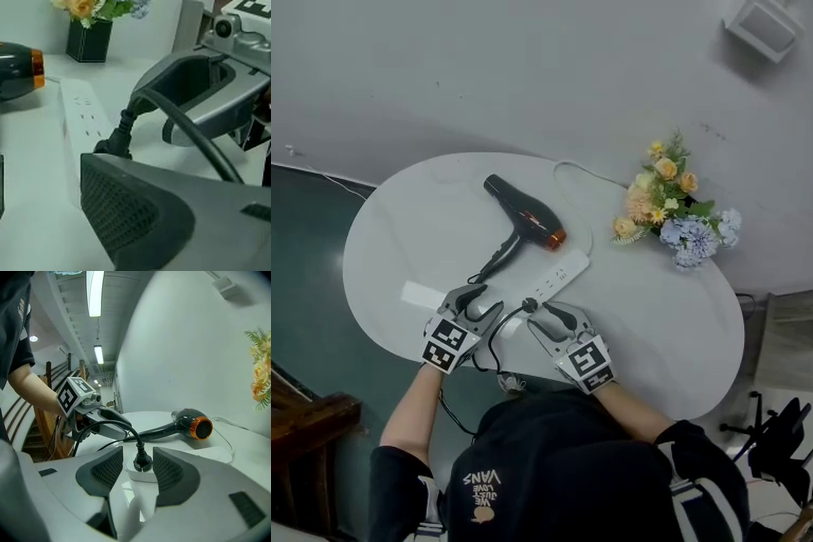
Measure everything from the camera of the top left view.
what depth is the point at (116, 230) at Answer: Somewhere near 9.0cm.
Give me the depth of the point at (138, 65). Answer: Depth: 58.8cm.
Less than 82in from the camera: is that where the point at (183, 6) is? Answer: yes
